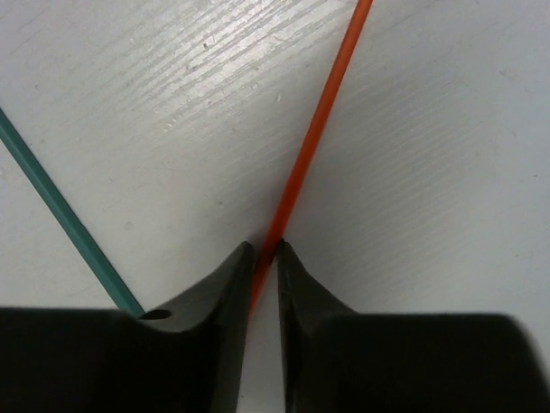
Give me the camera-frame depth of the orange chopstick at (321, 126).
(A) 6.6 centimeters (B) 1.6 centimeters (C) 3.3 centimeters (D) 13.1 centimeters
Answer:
D
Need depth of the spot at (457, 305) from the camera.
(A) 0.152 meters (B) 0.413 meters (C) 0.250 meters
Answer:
A
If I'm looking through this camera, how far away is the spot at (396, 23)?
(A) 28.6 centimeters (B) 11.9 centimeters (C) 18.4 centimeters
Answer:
B
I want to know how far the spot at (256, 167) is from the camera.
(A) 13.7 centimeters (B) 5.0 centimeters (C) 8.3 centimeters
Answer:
A
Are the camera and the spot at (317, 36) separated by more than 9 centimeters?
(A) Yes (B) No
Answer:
A
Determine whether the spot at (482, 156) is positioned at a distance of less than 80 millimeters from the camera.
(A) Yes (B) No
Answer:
B
